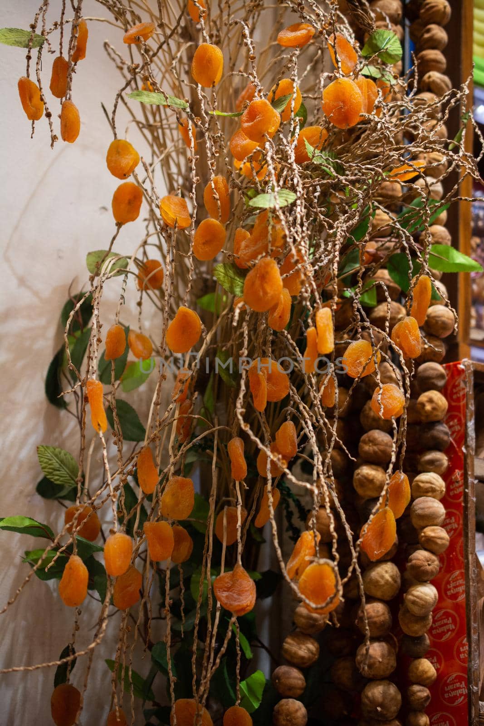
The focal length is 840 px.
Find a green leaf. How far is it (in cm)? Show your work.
Position in the image: (157, 99)
Edge pixels: (128, 94), (187, 104)
Size in pixels = √((187 - 128)² + (104 - 94)²) = 60 px
Real size ≈ 5.5 cm
Distance = focal length · real size / size in pixels = 840 · 5.5 / 60 = 77.0 cm
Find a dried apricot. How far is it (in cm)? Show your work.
Position in the image: (235, 591)
Edge pixels: (228, 572), (244, 614)
Size in pixels = √((244 - 228)² + (614 - 572)²) = 45 px
Real size ≈ 3.7 cm
Distance = focal length · real size / size in pixels = 840 · 3.7 / 45 = 69.1 cm
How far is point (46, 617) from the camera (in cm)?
93.5
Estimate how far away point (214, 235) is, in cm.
74.0
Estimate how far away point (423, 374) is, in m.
0.937
